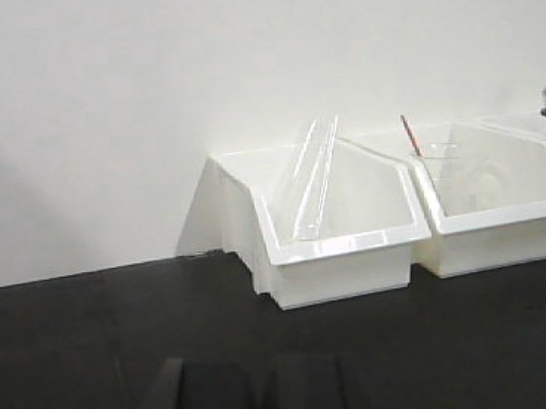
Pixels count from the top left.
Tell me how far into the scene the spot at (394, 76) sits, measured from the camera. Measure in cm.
The spot at (394, 76) sits about 86.7 centimetres away.
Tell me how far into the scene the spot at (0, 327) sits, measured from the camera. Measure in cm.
The spot at (0, 327) sits about 67.4 centimetres away.
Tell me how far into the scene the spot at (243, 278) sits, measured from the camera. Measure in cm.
The spot at (243, 278) sits about 74.2 centimetres away.
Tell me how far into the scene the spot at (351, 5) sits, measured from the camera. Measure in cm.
The spot at (351, 5) sits about 83.0 centimetres away.
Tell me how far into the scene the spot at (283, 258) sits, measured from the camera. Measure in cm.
The spot at (283, 258) sits about 62.6 centimetres away.
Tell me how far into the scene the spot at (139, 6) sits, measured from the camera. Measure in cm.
The spot at (139, 6) sits about 76.2 centimetres away.
